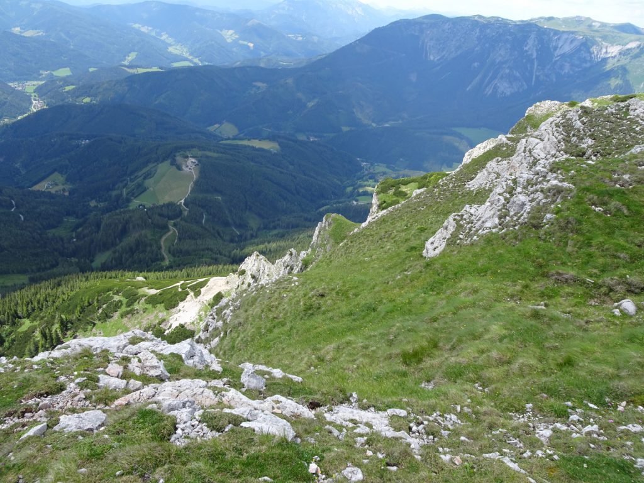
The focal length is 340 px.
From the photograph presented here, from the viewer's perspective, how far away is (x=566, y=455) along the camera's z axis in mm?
14078

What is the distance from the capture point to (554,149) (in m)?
51.7

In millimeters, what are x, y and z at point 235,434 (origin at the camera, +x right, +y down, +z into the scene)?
(-3658, 8153, 14219)

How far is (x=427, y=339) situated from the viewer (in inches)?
1050

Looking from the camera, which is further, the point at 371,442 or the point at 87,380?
the point at 87,380

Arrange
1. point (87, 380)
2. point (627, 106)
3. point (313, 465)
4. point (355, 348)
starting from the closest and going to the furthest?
point (313, 465)
point (87, 380)
point (355, 348)
point (627, 106)

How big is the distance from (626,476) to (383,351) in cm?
1621

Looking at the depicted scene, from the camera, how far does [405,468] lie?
1380 centimetres

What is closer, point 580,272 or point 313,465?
point 313,465

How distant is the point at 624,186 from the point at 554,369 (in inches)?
866

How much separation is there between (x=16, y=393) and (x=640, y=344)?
34.4m

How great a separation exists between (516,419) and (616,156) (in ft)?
120

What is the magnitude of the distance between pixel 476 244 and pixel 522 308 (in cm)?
1145

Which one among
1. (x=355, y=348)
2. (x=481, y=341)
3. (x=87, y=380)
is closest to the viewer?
(x=87, y=380)

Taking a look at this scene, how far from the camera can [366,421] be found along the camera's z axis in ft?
58.9

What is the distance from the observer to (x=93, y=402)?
1692 centimetres

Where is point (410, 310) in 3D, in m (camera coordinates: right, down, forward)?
(8.27, 6.45, 31.47)

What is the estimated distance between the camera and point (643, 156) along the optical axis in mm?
34812

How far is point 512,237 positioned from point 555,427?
67.7 ft

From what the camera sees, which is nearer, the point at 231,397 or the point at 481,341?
the point at 231,397

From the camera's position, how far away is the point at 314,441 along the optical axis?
49.7ft

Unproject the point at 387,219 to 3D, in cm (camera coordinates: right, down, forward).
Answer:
(1285, -424, 6575)

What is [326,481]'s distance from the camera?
41.4 feet
